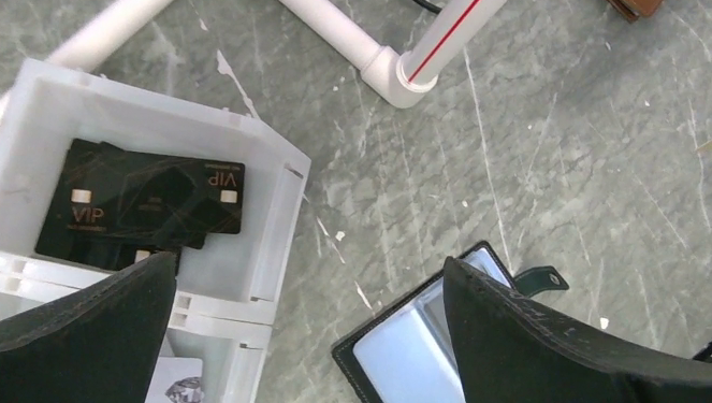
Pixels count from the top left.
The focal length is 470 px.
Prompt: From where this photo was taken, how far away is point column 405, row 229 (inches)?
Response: Maybe 14.9 inches.

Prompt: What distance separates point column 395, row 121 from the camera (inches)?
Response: I'd say 15.5 inches.

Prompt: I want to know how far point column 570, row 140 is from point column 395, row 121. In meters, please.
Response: Straight line: 0.168 meters.

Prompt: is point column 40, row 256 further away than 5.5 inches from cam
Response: yes

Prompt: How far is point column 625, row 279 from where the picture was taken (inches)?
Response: 16.7 inches or so.

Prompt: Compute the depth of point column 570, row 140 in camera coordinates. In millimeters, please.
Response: Roughly 435 millimeters from the viewpoint.

